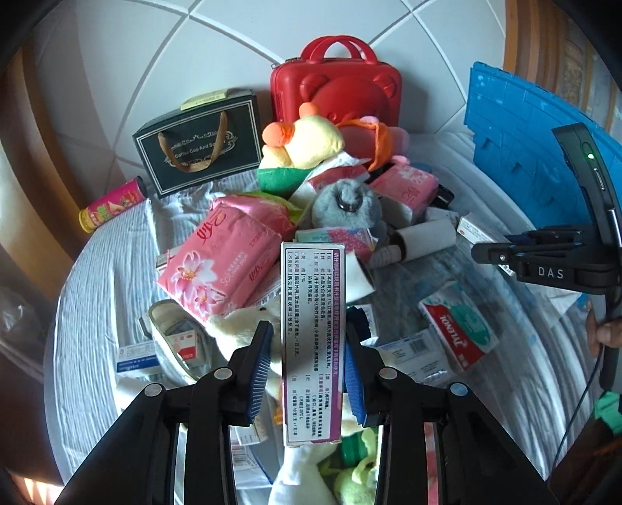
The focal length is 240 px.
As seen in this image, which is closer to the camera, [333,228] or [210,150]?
[333,228]

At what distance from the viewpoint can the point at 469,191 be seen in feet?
1.398

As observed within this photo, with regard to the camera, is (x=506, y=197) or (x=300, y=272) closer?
(x=300, y=272)

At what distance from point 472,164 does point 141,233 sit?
2.715 feet

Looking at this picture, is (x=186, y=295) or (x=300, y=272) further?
(x=186, y=295)

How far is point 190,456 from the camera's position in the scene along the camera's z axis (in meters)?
0.040

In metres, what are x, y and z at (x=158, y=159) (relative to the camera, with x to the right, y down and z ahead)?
(-0.320, -0.229, 0.409)

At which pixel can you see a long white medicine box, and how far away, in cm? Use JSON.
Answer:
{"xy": [311, 342], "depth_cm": 9.8}

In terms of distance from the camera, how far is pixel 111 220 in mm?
459

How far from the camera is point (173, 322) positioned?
0.259m

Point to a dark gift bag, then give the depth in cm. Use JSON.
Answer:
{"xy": [198, 144], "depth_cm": 42.1}

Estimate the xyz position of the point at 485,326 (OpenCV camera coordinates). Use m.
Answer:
(0.222, 0.076, 0.229)

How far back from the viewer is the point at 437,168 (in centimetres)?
48.7

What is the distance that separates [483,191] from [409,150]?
0.227m

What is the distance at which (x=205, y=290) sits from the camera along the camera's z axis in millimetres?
203

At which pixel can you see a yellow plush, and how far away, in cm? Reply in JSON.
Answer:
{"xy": [303, 144], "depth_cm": 28.2}

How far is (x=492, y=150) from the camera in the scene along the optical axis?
404 millimetres

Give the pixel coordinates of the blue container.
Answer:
(537,155)

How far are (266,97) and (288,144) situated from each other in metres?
0.345

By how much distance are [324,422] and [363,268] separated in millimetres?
151

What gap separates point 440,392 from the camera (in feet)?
0.213

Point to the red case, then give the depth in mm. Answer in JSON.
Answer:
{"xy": [334, 89], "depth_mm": 380}
